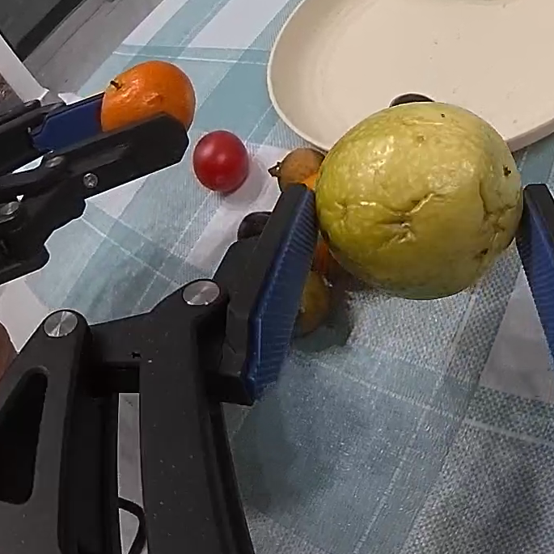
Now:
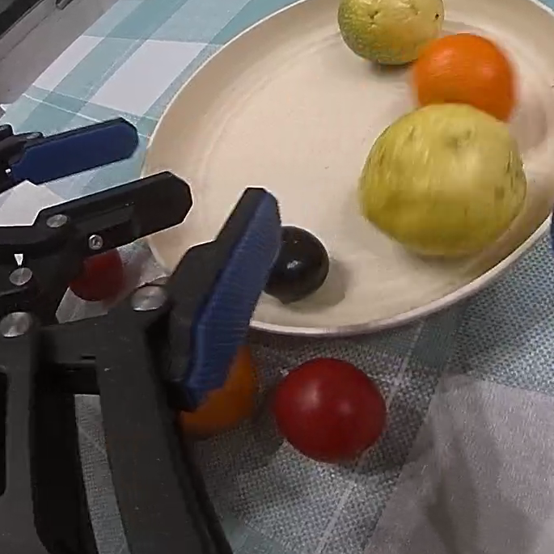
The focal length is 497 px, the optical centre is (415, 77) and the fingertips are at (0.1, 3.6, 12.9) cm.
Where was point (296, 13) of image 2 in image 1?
out of view
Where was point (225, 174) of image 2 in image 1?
[342, 77]
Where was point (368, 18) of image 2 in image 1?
out of view
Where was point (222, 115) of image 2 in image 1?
[333, 31]
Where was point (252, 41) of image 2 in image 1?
out of view
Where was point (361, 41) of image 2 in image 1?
out of view
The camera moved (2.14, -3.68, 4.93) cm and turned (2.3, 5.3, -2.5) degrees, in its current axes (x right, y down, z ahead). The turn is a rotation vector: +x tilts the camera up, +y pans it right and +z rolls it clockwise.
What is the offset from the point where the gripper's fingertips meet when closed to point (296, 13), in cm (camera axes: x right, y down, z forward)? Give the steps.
Same point in image 1: out of view, so can't triangulate
Estimated depth ≈ 27.2 cm
Right of the camera ≈ -6.7 cm
Down from the camera ≈ -3.6 cm
Offset = (right, down, depth) - fingertips = (-6.7, -3.6, 27.2) - (0.1, 3.6, 12.9) = (-6.8, -7.2, 14.3) cm
Between the fingers? no
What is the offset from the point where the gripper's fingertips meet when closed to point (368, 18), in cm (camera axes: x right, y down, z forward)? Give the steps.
Same point in image 1: out of view, so can't triangulate
Estimated depth ≈ 22.0 cm
Right of the camera = (x - centre x) × depth / focal length = (368 - 415) × 22.0 / 497 = -2.1 cm
Down from the camera = (y - centre y) × depth / focal length = (18 - 77) × 22.0 / 497 = -2.6 cm
Offset = (right, down, depth) - fingertips = (-2.1, -2.6, 22.0) - (0.1, 3.6, 12.9) = (-2.2, -6.2, 9.1) cm
Between the fingers? no
